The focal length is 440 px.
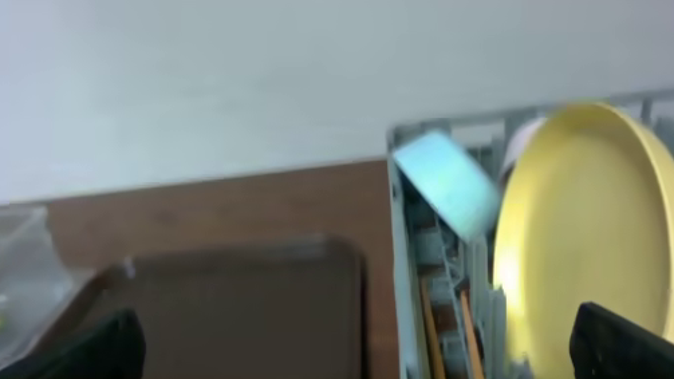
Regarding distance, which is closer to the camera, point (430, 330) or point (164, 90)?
point (430, 330)

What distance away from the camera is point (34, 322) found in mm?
436

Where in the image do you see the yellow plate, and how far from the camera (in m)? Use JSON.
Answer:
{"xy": [607, 241], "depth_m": 0.237}

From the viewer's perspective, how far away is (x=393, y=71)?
57.6 centimetres

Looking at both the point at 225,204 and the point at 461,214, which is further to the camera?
the point at 225,204

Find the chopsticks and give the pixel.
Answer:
(434,350)

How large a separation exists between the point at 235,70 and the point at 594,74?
0.480 m

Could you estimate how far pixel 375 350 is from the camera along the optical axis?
348 millimetres

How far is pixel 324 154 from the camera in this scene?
64.3cm

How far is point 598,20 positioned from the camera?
0.533 m

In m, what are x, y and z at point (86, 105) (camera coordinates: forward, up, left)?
(0.636, 0.123, 0.364)

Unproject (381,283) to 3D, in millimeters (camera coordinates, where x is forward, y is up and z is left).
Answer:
(414, -89, -42)

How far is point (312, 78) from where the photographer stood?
0.589 meters

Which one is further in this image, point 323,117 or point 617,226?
point 323,117

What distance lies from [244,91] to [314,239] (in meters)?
0.252

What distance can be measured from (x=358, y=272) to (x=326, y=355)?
97 millimetres

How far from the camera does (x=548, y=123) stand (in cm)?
27.5

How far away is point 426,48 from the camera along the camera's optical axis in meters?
0.560

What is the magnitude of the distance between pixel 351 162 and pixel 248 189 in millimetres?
155
